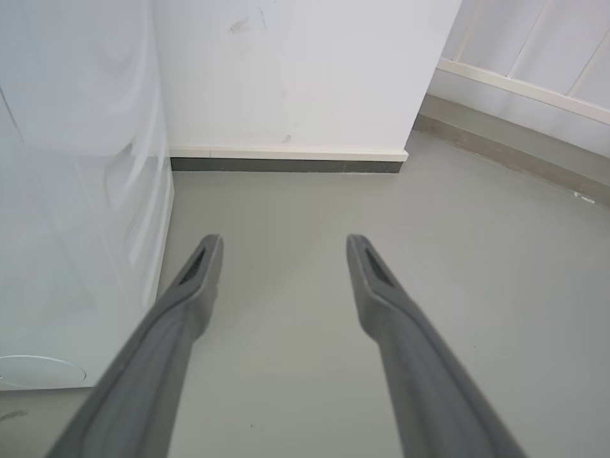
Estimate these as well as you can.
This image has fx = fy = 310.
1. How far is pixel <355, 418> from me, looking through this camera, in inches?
18.7 in
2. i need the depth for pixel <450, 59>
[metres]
1.334 m
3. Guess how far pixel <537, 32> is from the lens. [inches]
45.0 in
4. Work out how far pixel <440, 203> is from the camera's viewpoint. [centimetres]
93.3 cm
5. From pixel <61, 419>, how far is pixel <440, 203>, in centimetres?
96.2 cm
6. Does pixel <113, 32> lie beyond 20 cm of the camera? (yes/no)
yes
